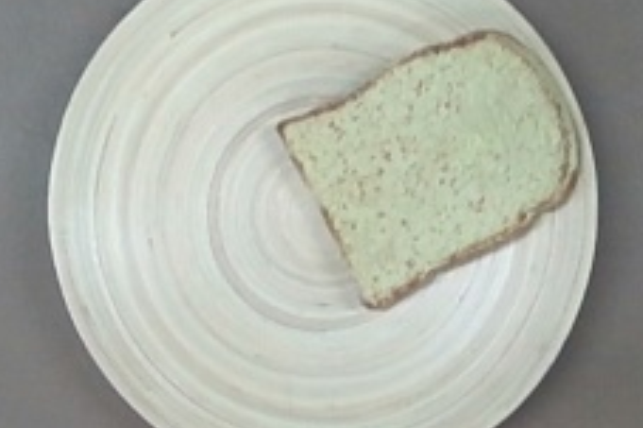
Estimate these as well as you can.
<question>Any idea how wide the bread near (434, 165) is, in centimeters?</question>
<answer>Roughly 14.3 cm.</answer>
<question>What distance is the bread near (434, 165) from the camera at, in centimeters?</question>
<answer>It's about 59.7 cm away.</answer>
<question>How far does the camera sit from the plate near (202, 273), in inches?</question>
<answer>It's about 25.1 in away.</answer>
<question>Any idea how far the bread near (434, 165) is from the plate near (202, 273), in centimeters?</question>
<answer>Roughly 14.7 cm in a straight line.</answer>
